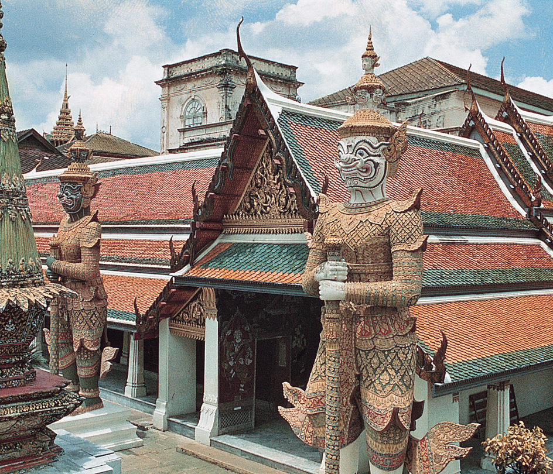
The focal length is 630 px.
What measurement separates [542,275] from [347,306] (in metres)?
7.03

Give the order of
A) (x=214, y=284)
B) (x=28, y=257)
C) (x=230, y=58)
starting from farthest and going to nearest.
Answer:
1. (x=230, y=58)
2. (x=214, y=284)
3. (x=28, y=257)

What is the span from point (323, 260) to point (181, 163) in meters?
11.1

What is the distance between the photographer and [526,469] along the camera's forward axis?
7449 millimetres

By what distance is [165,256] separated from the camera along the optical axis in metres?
14.3

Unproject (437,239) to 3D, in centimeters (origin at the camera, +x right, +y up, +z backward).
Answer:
(278, -5, -1091)

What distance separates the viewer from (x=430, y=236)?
35.6 feet

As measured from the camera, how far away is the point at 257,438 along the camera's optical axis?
35.8ft

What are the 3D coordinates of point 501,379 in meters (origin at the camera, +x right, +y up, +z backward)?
(3.00, -1.91, -8.46)

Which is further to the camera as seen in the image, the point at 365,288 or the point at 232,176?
the point at 232,176

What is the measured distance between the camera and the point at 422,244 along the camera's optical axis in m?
6.03

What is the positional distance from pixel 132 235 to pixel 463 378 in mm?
10313

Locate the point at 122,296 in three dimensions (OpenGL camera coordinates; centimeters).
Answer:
(-334, -130, -1369)

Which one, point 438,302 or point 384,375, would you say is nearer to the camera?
point 384,375

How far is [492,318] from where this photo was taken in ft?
32.8

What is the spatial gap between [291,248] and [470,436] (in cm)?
423

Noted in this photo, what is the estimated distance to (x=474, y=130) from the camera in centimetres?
1519

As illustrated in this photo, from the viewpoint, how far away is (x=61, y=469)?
18.3 ft

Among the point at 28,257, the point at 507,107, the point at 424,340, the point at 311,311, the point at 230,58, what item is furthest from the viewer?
the point at 230,58

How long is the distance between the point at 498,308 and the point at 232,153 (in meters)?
5.11

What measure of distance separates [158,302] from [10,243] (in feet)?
20.5

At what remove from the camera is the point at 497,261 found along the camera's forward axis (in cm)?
1151

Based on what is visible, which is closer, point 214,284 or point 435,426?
point 435,426
